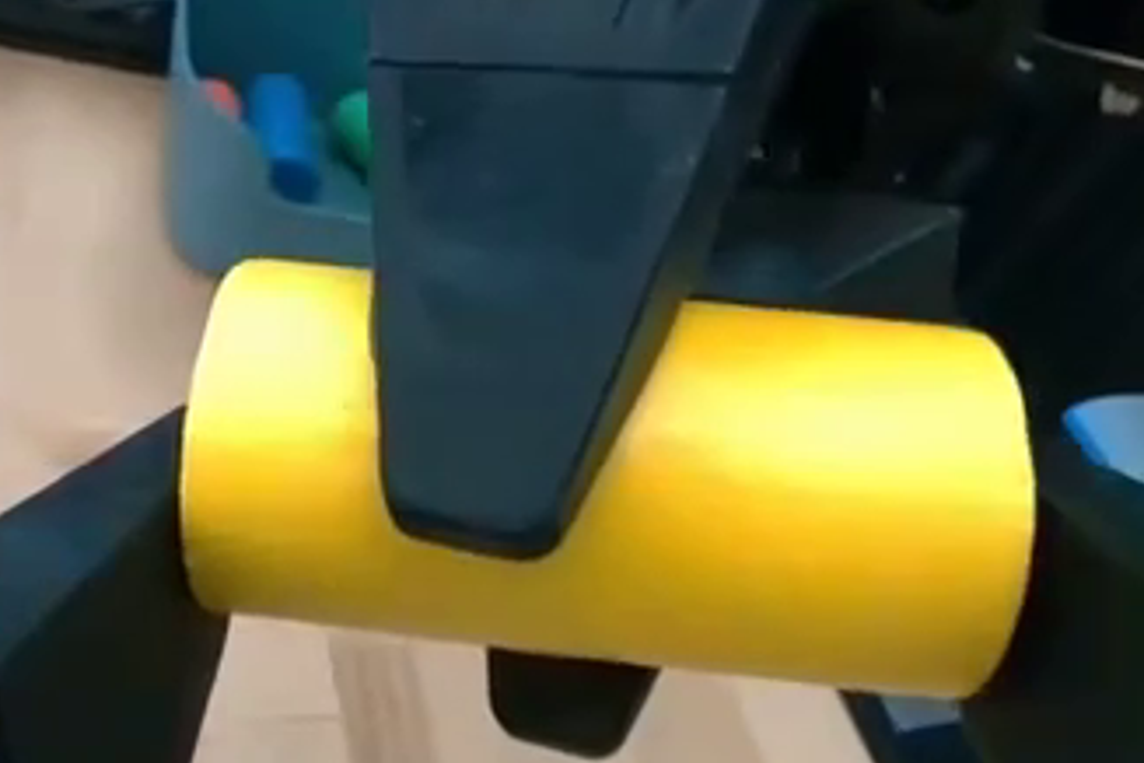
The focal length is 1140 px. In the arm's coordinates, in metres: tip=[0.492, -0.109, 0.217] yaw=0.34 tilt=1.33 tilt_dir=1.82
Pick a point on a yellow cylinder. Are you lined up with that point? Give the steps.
Yellow cylinder: pixel (610, 495)
Going straight down, the gripper lands at: (565, 465)
Error right in the picture: about -0.005 m (as if seen from straight overhead; perspective puts the point's pixel right of the landing spot)
Error up in the picture: about -0.021 m
Picture right, in the arm's axes = (cos(yaw), sin(yaw)) = (cos(0.34), sin(0.34)) = (0.943, 0.333)
Picture up, in the arm's axes = (-sin(yaw), cos(yaw)) = (-0.333, 0.943)
Move = error right * picture right + error up * picture up = -0.005 * (0.943, 0.333) + (-0.021) * (-0.333, 0.943) = (0.002, -0.021) m
New position = tip + move = (0.492, -0.109) + (0.002, -0.021) = (0.494, -0.130) m
Length of the move = sqrt(0.002^2 + (-0.021)^2) = 0.021 m
Lined up (within 0.02 m)? 0.021 >= 0.02, so no
